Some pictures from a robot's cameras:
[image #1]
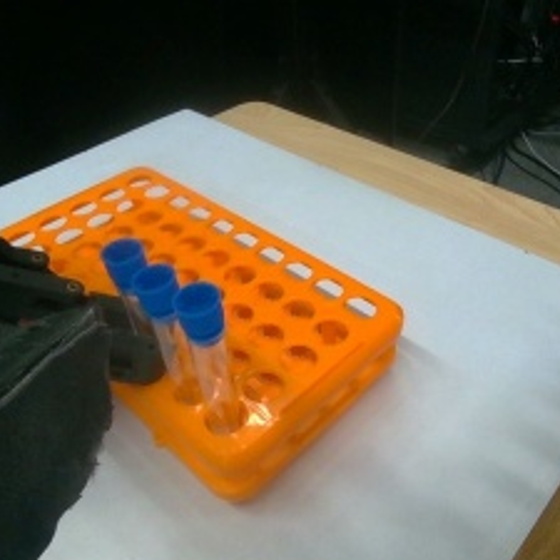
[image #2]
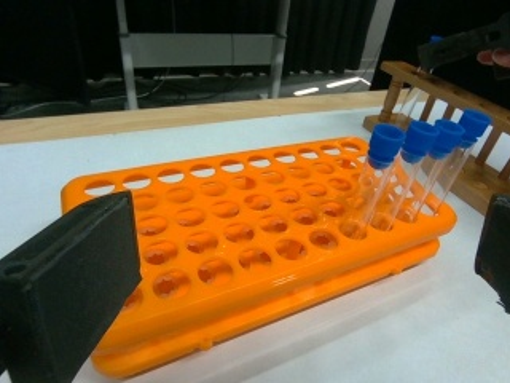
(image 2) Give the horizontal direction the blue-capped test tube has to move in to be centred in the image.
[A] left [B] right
A

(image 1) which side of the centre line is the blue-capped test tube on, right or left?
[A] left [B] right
A

